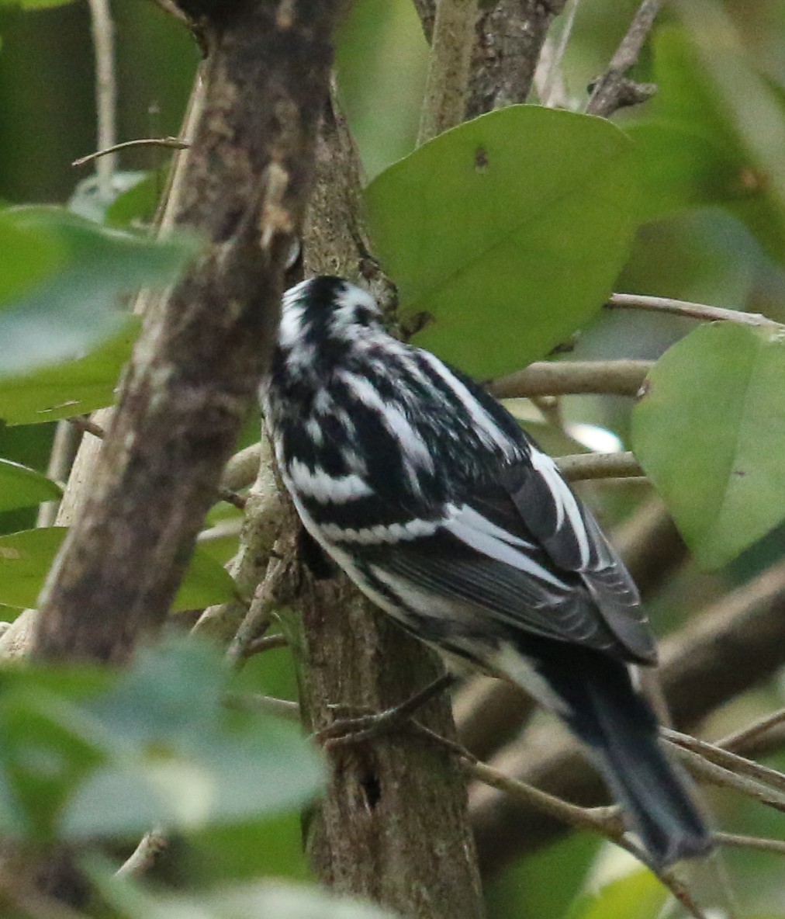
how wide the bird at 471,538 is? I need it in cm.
3.7

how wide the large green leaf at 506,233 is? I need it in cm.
4.7

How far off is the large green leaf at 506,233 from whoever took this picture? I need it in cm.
34.2

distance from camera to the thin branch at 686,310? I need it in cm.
35.2

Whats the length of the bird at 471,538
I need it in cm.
11.5

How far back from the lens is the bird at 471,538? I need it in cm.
35.2

